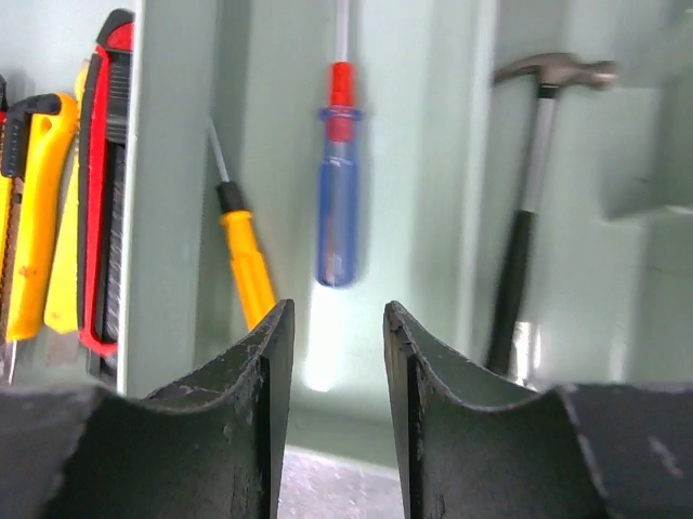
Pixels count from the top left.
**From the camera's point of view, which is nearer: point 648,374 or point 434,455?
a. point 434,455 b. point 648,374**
a

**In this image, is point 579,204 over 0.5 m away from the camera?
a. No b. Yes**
a

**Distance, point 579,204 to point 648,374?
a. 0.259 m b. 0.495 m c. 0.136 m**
c

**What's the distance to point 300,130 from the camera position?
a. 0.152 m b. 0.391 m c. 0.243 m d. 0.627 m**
c

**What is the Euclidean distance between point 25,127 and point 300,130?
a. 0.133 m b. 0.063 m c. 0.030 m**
a

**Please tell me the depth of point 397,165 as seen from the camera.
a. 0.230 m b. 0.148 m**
a

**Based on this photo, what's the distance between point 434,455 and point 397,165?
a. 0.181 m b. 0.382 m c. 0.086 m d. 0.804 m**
a

